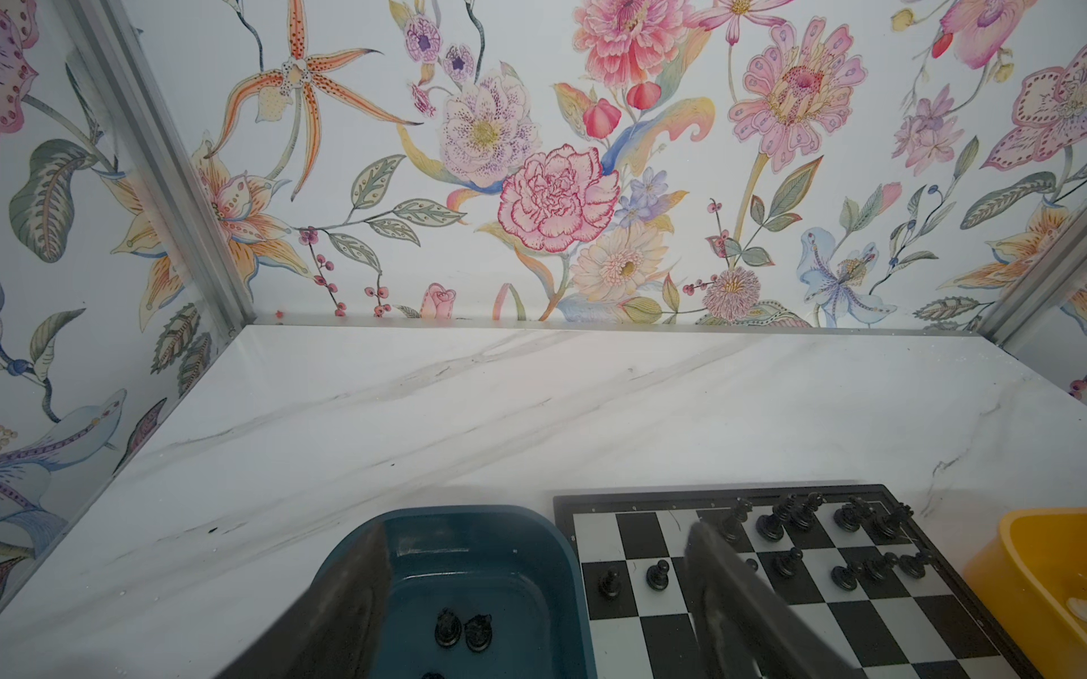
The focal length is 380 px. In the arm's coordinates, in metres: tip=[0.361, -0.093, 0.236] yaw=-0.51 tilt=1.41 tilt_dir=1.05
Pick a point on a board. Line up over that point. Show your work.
Board: pixel (907, 628)
Going straight down, the gripper lands: below the image
Offset right in the image ≈ 0.281 m
Offset up in the image ≈ 0.054 m
Image right, in the arm's axes = (cos(yaw), sin(yaw)) = (cos(-0.51), sin(-0.51)) = (0.873, -0.488)
Image up, in the arm's axes = (-sin(yaw), cos(yaw)) = (0.488, 0.873)
Move = offset right * image right + offset up * image up = 0.281 * (0.873, -0.488) + 0.054 * (0.488, 0.873) = (0.272, -0.090) m
Target = tip + move = (0.361, -0.093) + (0.272, -0.090) = (0.633, -0.183) m
Length of the move = sqrt(0.272^2 + (-0.090)^2) = 0.287 m
Lined up to begin with (within 0.02 m)? 0.287 >= 0.02, so no
